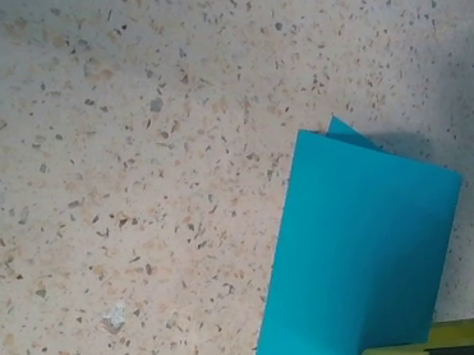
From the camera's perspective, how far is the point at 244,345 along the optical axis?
193 millimetres

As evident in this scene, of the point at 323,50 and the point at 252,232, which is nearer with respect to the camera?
the point at 252,232

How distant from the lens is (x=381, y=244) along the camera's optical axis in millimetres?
223

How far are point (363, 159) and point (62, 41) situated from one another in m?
0.130

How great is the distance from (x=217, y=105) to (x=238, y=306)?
0.252 ft

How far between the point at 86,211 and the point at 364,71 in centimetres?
14.2

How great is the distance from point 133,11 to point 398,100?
14.1cm

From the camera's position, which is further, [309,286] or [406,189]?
[406,189]

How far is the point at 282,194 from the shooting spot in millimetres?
202

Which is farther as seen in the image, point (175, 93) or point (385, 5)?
point (385, 5)

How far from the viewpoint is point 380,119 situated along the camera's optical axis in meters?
0.239

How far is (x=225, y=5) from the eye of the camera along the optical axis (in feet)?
0.598

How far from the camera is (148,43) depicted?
6.49 inches

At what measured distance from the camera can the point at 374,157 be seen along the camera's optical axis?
0.221 metres

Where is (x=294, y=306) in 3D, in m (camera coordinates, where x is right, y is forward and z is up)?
(0.024, 0.200, -0.053)

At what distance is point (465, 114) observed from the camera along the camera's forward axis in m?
0.287

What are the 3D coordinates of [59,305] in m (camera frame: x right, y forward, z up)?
(-0.054, 0.149, -0.039)

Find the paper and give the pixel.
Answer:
(358, 277)
